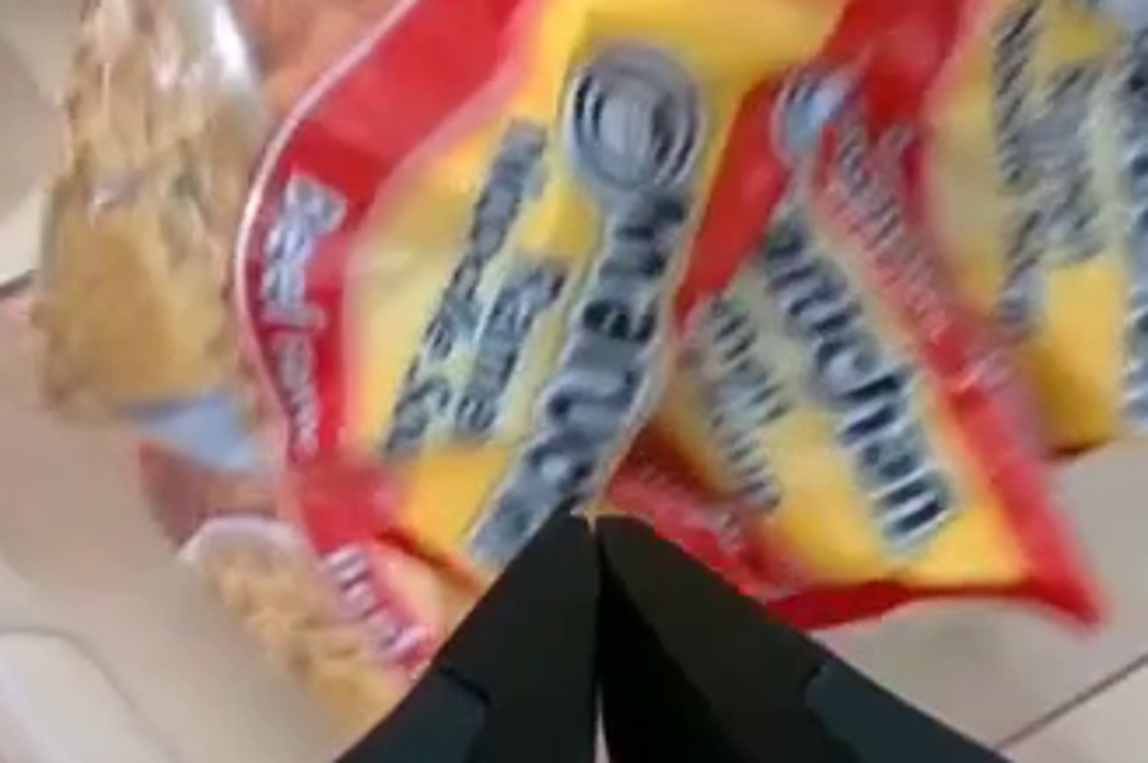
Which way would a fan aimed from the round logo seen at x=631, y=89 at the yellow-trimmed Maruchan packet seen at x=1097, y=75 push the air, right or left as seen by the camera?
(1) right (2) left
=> 1
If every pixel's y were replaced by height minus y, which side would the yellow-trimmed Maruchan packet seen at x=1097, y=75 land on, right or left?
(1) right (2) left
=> 1
